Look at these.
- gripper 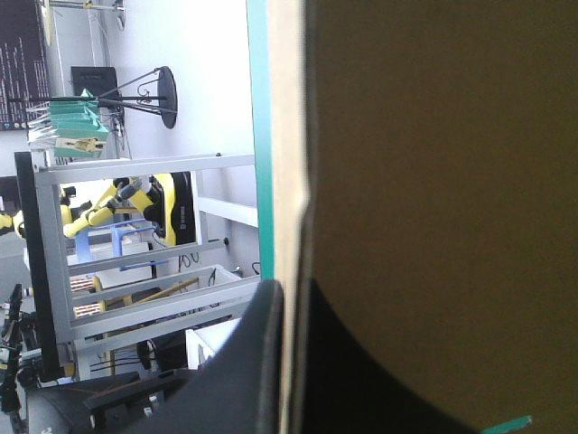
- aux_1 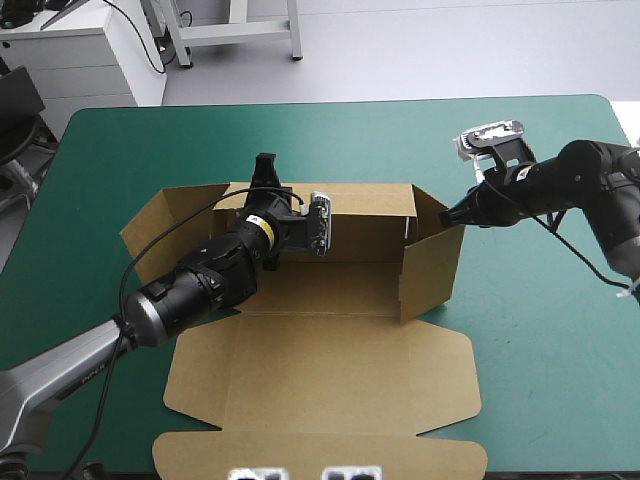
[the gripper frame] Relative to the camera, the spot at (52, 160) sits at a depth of 3.25 m.
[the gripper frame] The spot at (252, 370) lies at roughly 0.08 m from the camera.
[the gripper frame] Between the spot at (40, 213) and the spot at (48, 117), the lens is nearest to the spot at (40, 213).
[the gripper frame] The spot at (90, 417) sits 1.24 m from the camera.
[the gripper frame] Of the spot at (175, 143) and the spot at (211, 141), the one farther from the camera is the spot at (175, 143).
